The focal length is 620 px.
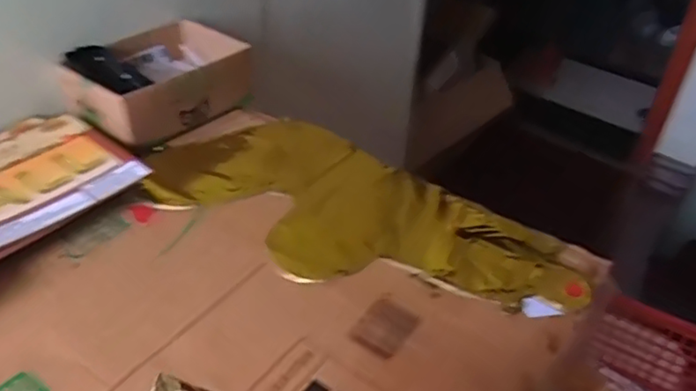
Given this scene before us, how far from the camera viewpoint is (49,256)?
54.6 centimetres

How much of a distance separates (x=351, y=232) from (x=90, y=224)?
0.247m

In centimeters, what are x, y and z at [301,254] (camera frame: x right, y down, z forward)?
(-4.2, 5.4, 55.9)

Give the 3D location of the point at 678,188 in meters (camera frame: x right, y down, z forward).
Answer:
(1.162, -0.026, 2.172)

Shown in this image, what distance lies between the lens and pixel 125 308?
0.505m

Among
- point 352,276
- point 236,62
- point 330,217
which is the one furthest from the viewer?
point 236,62

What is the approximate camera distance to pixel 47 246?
55.5 centimetres

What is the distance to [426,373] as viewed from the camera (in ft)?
1.548

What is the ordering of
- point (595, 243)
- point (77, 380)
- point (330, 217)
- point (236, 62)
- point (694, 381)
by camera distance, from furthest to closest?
point (595, 243) > point (694, 381) > point (236, 62) > point (330, 217) > point (77, 380)

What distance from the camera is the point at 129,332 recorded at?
0.484 metres

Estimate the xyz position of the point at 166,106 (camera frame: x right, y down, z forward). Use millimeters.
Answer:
(-201, -99, 686)

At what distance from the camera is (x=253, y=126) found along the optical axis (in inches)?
29.25

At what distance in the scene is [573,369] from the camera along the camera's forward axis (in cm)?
91.8

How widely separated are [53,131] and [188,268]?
25.1 centimetres

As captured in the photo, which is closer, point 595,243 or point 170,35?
point 170,35

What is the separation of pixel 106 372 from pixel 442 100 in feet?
5.901

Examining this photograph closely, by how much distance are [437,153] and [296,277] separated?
176.6 cm

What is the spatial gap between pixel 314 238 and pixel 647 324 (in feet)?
1.998

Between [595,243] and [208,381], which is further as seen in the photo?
[595,243]

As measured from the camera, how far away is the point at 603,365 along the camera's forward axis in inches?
38.94

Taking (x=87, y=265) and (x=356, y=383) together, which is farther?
(x=87, y=265)

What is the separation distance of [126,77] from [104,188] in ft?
0.624

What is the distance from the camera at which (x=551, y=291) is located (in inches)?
21.38
